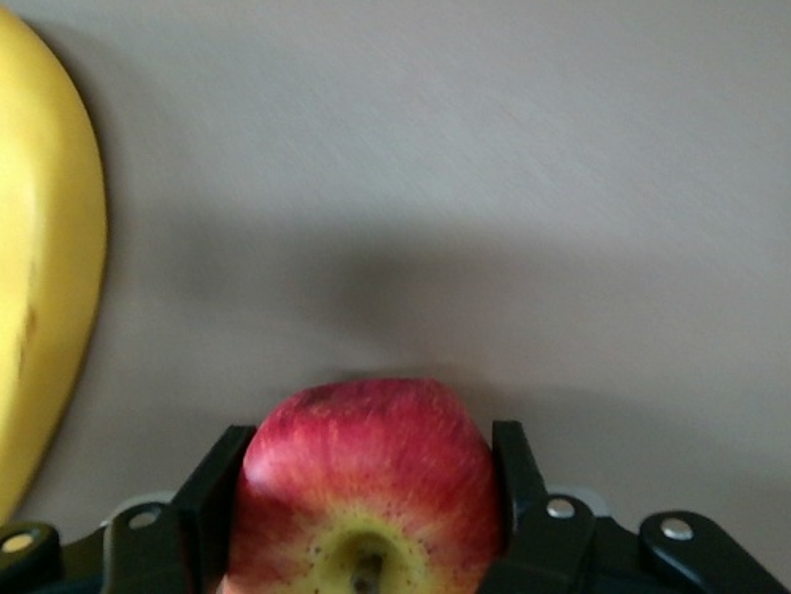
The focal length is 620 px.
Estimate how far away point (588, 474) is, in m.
0.195
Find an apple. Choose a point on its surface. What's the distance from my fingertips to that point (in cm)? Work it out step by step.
Where the fingertips would meet: at (374, 452), depth: about 16.4 cm
Apple: at (367, 494), depth: about 12.3 cm
Ahead = object depth - fingertip depth = 12.3 - 16.4 = -4.1 cm
Right of the fingertips: about 0.1 cm
Down from the fingertips: about -0.7 cm
Total distance = sqrt(ahead^2 + right^2 + down^2) = sqrt((-4.1)^2 + 0.1^2 + (-0.7)^2) = 4.2 cm
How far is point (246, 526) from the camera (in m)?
0.126
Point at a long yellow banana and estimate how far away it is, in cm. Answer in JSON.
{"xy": [21, 185], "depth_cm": 16.6}
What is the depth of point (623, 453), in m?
0.195
